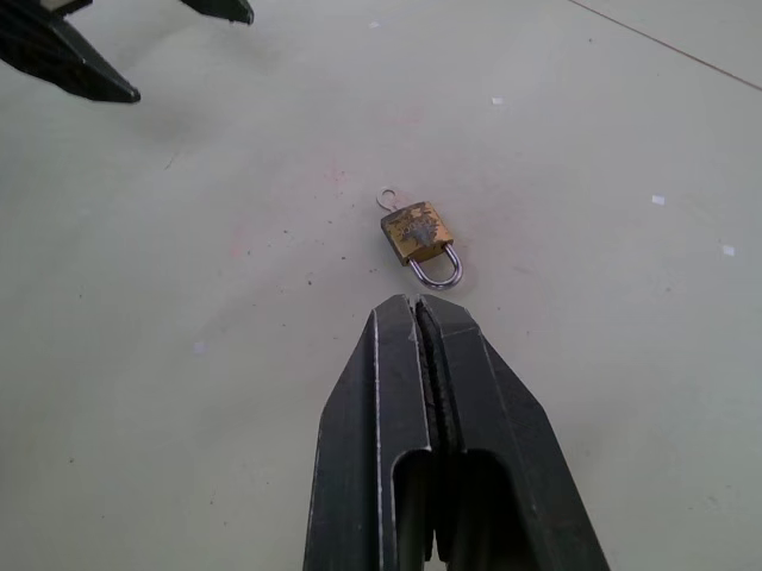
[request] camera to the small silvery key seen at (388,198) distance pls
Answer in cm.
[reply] 22.3 centimeters
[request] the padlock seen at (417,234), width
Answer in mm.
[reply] 23 millimeters
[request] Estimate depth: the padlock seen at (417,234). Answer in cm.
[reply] 19.8 centimeters
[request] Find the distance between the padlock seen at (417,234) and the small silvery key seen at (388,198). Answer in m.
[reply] 0.034 meters
